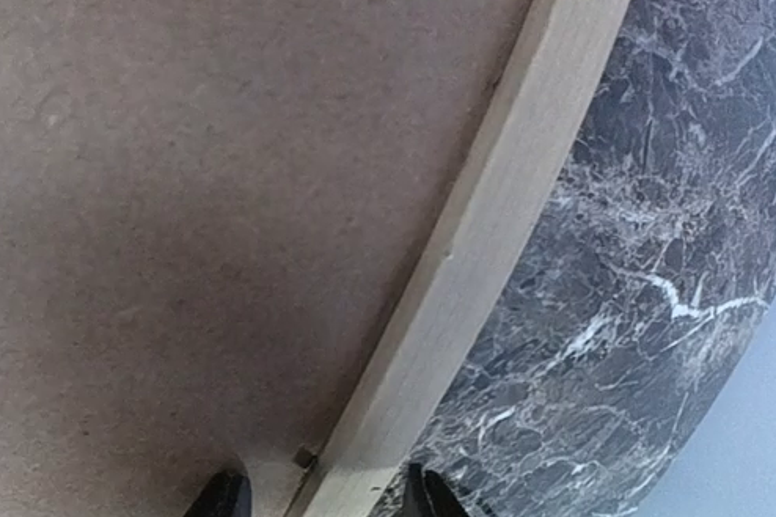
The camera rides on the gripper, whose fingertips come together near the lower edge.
How should I move, left or right, to get my gripper in line with the marble at pixel (635, 300)?
A. left
B. right
B. right
Approach-axis distance from fingertips to the marble at pixel (635, 300), please.
A. 190 millimeters
B. 77 millimeters
C. 121 millimeters
B. 77 millimeters
